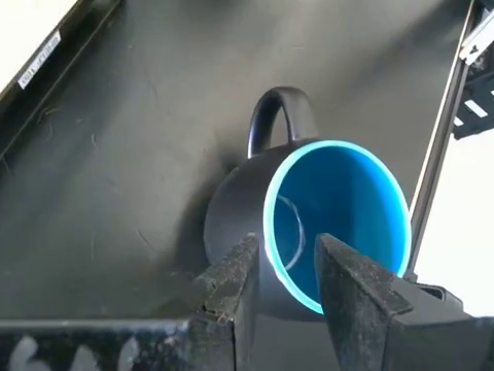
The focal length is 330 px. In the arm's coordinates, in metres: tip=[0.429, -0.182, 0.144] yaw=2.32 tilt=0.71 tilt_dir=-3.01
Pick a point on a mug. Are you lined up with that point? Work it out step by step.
Mug: at (311, 187)
Going straight down, the gripper lands at: (182, 254)
Gap right in the image: about 0.072 m
Gap up in the image: about 0.044 m
Image right, in the arm's axes = (cos(yaw), sin(yaw)) = (cos(2.32), sin(2.32)) = (-0.681, 0.732)
Image up, in the arm's axes = (-sin(yaw), cos(yaw)) = (-0.732, -0.681)
Move = gap right * image right + gap up * image up = 0.072 * (-0.681, 0.732) + 0.044 * (-0.732, -0.681) = (-0.081, 0.023) m
New position = tip + move = (0.429, -0.182) + (-0.081, 0.023) = (0.348, -0.159) m
Distance to move = sqrt((-0.081)^2 + 0.023^2) = 0.084 m
Lined up (within 0.02 m)? 0.084 >= 0.02, so no
